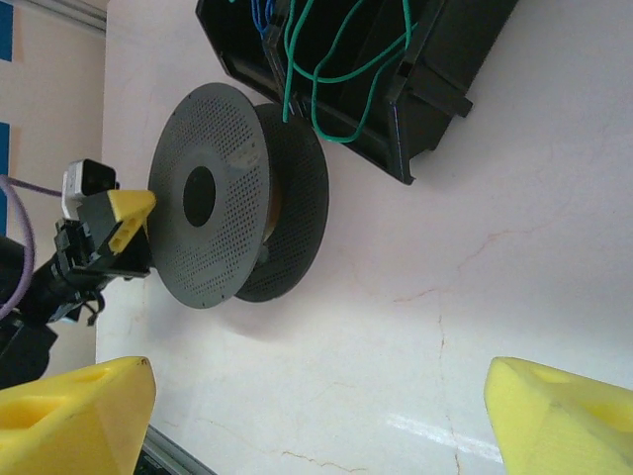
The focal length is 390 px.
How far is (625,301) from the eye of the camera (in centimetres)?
19.3

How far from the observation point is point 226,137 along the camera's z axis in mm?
318

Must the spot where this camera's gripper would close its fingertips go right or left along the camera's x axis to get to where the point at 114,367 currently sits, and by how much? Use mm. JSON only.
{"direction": "left", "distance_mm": 45}

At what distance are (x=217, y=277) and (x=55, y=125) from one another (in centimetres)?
61.1

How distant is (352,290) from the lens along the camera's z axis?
1.014 feet

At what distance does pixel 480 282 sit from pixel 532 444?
0.584ft

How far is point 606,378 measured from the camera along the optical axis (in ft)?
0.646

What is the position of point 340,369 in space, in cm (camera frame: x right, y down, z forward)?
(2.1, 10.7, 31.5)

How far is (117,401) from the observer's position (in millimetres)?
79

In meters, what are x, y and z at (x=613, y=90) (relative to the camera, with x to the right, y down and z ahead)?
(0.154, -0.076, 0.198)

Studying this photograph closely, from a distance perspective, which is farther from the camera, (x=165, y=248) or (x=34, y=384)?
(x=165, y=248)

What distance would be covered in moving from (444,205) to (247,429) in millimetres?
300

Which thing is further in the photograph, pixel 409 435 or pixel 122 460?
pixel 409 435

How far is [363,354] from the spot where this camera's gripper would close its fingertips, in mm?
217

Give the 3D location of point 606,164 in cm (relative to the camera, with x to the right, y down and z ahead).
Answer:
(15.1, -3.8, 19.9)

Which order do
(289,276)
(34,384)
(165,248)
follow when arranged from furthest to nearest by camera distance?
1. (165,248)
2. (289,276)
3. (34,384)

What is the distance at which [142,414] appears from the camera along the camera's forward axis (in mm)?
90

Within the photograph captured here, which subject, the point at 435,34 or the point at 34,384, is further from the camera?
the point at 435,34

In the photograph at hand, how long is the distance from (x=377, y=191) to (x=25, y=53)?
0.738m

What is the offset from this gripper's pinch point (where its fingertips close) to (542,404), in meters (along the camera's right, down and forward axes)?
(0.041, -0.002, -0.022)

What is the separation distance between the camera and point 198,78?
0.483m

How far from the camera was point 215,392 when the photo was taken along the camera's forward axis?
0.437 meters

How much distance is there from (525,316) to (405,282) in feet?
0.264

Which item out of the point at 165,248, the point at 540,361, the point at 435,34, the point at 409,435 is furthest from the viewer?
the point at 165,248

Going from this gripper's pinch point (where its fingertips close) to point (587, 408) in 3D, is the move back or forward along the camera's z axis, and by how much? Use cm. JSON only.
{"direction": "back", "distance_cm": 2.5}

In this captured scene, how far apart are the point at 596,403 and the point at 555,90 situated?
0.203m

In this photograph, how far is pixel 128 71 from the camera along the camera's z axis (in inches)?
25.13
